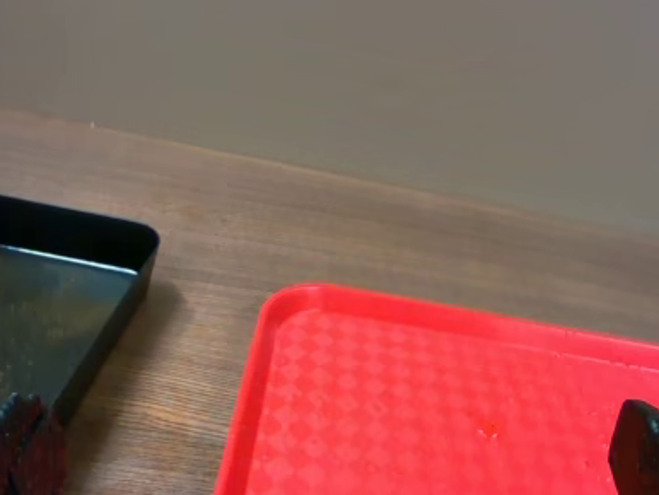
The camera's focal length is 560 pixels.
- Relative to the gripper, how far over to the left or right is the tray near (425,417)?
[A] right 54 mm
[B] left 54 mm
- A
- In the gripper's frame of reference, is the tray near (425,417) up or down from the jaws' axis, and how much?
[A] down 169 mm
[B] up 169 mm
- A
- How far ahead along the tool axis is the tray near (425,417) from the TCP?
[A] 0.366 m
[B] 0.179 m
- B
